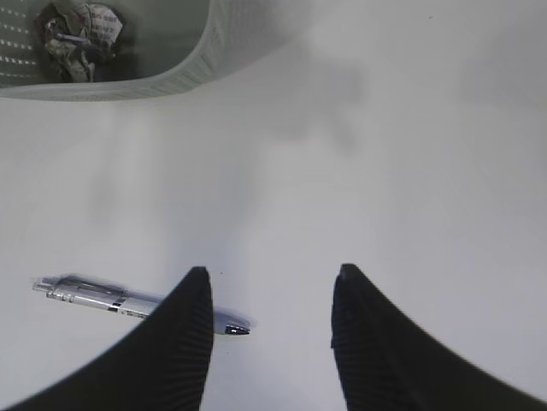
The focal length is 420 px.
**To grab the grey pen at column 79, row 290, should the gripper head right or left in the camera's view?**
Left.

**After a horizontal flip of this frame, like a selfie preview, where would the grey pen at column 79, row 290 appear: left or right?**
Right.

